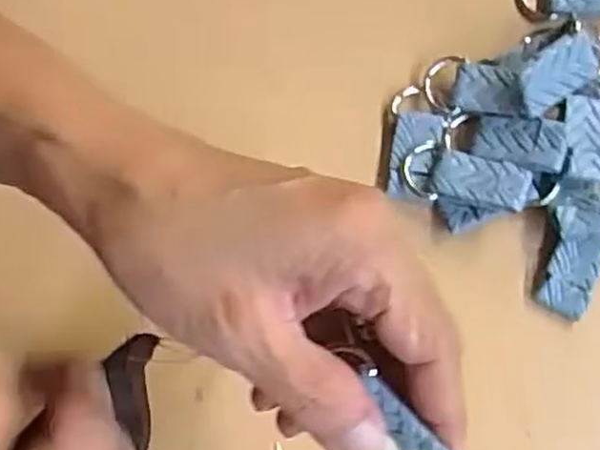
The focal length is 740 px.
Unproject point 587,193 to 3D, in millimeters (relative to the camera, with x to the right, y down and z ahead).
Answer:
(111, -12, 280)

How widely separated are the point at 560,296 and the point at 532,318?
14mm

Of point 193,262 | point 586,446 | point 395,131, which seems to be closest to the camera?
point 193,262

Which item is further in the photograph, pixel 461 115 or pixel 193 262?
pixel 461 115

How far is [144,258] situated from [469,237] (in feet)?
0.510

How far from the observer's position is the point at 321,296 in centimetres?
17.8

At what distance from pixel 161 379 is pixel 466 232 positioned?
131mm

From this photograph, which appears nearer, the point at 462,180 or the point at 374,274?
the point at 374,274

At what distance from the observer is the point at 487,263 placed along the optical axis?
28.7cm

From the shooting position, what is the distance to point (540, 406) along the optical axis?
274mm

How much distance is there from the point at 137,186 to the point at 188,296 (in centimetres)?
2.9

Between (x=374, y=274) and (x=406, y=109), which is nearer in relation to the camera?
(x=374, y=274)

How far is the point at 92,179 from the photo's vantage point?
0.181 meters

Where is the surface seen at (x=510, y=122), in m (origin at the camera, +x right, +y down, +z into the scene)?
(0.084, -0.041, 0.291)

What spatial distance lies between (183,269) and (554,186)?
0.564 feet

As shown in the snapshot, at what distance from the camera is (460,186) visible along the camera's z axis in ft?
0.939

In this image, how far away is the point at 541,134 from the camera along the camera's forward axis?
11.22 inches

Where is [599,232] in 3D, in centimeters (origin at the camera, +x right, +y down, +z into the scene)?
(11.6, 0.3, 27.9)

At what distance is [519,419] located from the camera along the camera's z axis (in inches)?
10.71

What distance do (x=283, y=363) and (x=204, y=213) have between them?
3.9 centimetres

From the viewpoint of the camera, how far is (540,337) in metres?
0.281

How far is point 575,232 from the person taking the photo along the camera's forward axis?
280mm

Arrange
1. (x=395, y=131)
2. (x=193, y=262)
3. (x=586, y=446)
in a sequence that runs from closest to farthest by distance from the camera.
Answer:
1. (x=193, y=262)
2. (x=586, y=446)
3. (x=395, y=131)
